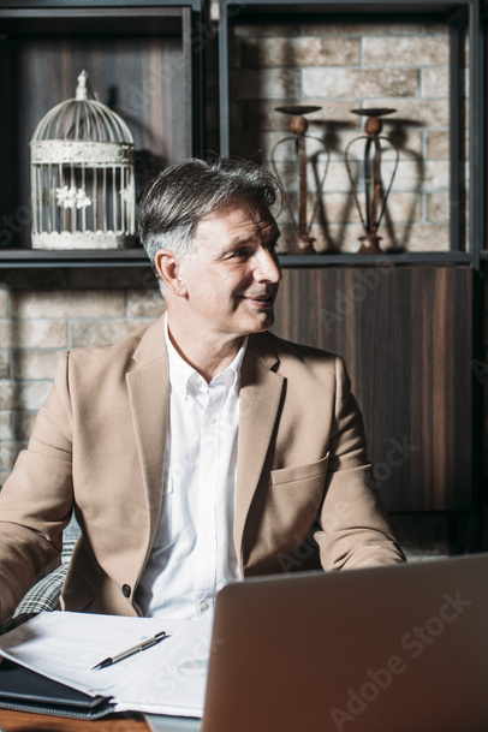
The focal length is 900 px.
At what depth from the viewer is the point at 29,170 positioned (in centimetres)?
260

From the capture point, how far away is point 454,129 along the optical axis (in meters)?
2.62

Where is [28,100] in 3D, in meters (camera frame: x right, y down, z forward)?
(-0.62, -0.77, 2.56)

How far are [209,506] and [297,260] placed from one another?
958mm

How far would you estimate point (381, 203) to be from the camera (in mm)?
2540

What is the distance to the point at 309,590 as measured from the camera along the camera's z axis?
785 millimetres

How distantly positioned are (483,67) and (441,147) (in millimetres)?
278

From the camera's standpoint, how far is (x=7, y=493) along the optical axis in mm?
1555

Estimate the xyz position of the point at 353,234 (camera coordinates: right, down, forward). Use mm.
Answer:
(326, -388, 2653)

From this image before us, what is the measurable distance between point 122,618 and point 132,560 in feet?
1.02

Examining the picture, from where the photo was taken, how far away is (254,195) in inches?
65.6

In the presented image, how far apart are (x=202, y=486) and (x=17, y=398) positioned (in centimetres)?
124

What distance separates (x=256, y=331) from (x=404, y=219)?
1.18 m

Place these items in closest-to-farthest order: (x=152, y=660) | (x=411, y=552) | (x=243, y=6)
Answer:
(x=152, y=660), (x=243, y=6), (x=411, y=552)

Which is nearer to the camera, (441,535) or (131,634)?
(131,634)

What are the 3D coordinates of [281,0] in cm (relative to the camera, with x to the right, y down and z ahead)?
(10, -95, 229)

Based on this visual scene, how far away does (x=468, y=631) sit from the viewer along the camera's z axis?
843 millimetres

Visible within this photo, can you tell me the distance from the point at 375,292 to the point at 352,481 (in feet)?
2.70

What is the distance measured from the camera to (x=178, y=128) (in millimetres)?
2565

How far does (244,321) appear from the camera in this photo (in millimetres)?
1633

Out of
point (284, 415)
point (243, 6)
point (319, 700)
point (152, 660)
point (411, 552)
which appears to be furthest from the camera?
point (411, 552)

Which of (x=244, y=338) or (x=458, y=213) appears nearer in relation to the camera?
(x=244, y=338)

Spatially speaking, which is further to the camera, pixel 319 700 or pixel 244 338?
pixel 244 338
